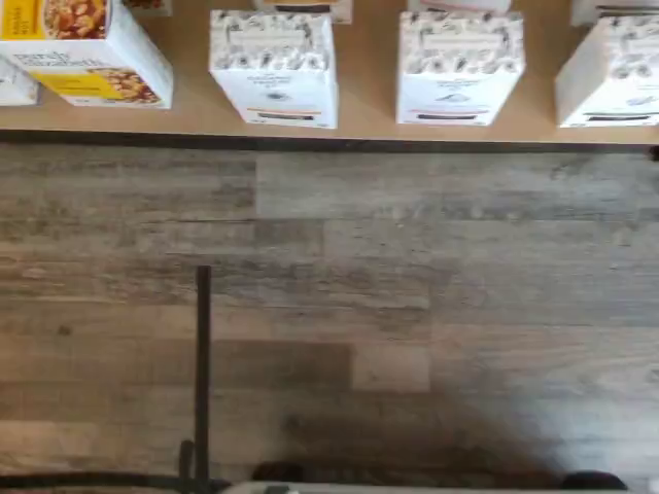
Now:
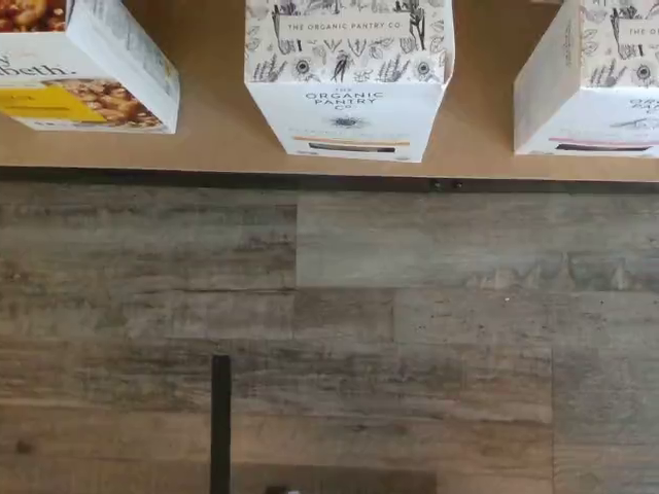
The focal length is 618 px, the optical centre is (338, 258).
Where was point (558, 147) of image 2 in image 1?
[419, 117]
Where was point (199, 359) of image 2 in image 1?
[188, 268]
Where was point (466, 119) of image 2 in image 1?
[366, 99]
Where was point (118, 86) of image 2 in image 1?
[134, 74]
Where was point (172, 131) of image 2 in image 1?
[168, 106]
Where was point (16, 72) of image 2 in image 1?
[72, 63]
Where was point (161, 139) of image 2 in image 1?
[160, 112]
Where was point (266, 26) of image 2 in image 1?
[222, 37]
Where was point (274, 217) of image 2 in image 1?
[240, 170]
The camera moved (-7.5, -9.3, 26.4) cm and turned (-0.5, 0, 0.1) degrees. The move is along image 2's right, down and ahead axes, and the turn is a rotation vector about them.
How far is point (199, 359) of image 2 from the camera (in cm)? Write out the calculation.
Match in image 1: (188, 268)
Lens distortion: small
With the camera's turn undone = (188, 268) rotated by (0.5, 0, -0.1) degrees = (188, 263)
Parallax in y = 263 − 359 = -96 px
Pixels from centre = 263 − 258 = 5 px
Depth = (focal length × move down − pixels from centre × move ahead) / parallax = (618 × (-9.3) − 5 × 26.4) / (-96) = (-5747.4 − 132) / (-96) = -5879.4 / (-96) = 61.2 cm
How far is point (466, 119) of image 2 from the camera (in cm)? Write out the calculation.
Match in image 1: (366, 99)
Lens distortion: small
With the camera's turn undone = (366, 99) rotated by (0.5, 0, -0.1) degrees = (366, 93)
Parallax in x = 366 − 466 = -100 px
Pixels from centre = 366 − 338 = 28 px
Depth = (focal length × move right − pixels from centre × move ahead) / parallax = (618 × (-7.5) − 28 × 26.4) / (-100) = (-4635 − 739.2) / (-100) = -5374.2 / (-100) = 53.7 cm
